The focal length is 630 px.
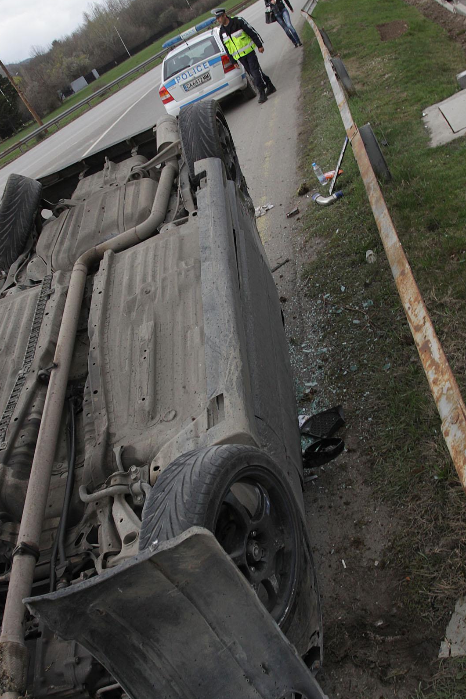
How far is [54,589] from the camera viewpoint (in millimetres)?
2637

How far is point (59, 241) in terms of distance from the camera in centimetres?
504

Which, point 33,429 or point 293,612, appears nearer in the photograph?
point 293,612

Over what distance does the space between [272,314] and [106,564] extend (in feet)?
6.26

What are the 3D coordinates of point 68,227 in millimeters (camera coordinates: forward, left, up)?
(5174, 1356, 1007)

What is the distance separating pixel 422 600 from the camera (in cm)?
280

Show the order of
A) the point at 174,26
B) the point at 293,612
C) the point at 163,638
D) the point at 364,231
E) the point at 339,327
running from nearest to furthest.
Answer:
1. the point at 163,638
2. the point at 293,612
3. the point at 339,327
4. the point at 364,231
5. the point at 174,26

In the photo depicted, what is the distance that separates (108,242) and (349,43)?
975 cm

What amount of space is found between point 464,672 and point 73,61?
55.0 meters

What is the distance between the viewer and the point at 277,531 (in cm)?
249

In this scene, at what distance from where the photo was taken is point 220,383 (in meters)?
2.85

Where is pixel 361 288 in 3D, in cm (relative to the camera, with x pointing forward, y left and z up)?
(517, -104, 50)

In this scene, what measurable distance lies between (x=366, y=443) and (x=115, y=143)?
4.03 m

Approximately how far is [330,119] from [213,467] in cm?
777

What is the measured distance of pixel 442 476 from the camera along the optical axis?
3316 millimetres

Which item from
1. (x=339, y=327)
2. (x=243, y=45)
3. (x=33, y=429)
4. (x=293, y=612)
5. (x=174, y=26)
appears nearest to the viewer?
(x=293, y=612)

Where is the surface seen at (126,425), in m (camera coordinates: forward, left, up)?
(3.19, 0.54, -0.39)

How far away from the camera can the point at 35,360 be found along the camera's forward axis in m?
3.80

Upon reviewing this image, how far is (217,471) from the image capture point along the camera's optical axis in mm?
2171

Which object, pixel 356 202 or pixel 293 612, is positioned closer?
pixel 293 612

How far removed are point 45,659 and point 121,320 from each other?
6.23 feet

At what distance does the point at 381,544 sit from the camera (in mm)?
3163

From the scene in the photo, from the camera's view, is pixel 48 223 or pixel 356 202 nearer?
pixel 48 223
